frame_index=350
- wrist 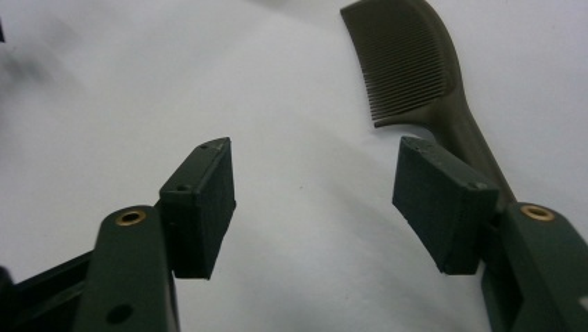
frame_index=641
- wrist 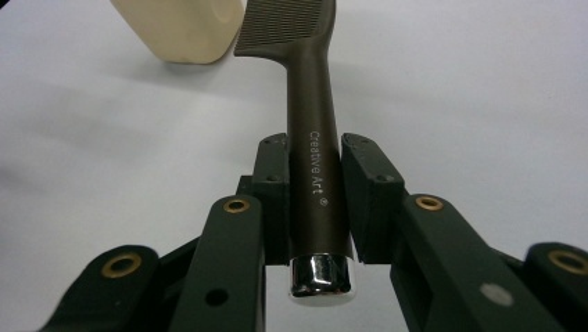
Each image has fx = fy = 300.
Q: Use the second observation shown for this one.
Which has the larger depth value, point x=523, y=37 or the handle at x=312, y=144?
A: Point x=523, y=37, by depth.
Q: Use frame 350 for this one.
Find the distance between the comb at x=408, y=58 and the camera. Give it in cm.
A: The comb at x=408, y=58 sits about 17.3 cm away.
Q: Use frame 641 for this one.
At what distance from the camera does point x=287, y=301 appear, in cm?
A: 17.6 cm from the camera.
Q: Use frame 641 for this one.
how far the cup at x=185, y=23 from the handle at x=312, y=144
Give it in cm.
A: It's about 20.4 cm.
